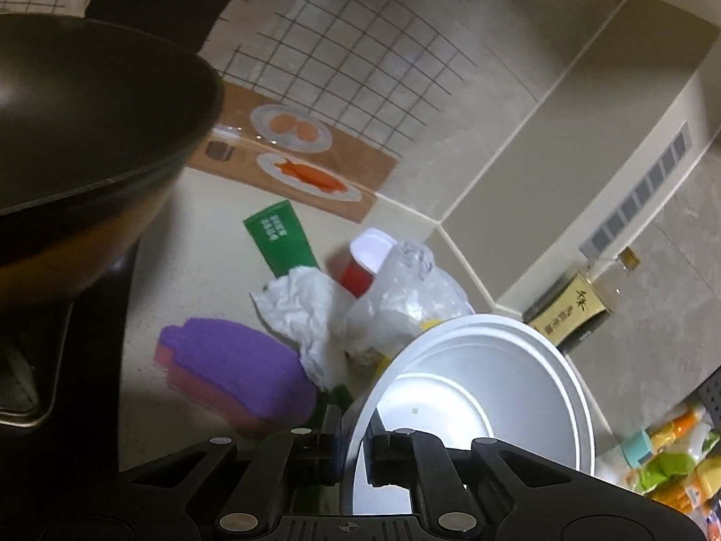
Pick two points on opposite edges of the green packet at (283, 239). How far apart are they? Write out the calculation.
Real size ≈ 5.1 cm
Edges: (260, 252), (303, 230)
Size in the image = √((303 - 260)² + (252 - 230)²) = 48 px
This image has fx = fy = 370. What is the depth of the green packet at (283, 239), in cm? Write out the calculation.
Depth = focal length × real size / size in the image = 370 × 5.1 / 48 = 39.3 cm
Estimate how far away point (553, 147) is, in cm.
46.0
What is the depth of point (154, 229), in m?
0.31
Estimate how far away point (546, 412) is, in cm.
18.3
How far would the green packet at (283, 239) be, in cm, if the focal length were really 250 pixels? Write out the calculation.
Depth = focal length × real size / size in the image = 250 × 5.1 / 48 = 26.6 cm
